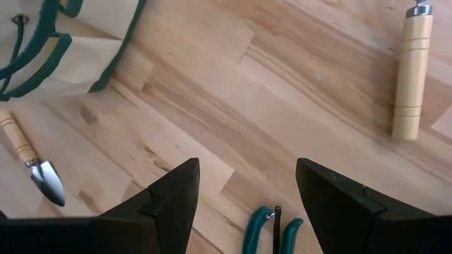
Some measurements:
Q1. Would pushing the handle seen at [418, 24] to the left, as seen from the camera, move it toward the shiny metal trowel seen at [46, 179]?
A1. Yes

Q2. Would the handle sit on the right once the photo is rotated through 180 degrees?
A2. No

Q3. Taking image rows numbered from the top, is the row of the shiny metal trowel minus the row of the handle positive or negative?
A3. Positive

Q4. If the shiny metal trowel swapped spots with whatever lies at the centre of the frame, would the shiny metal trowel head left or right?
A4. Right

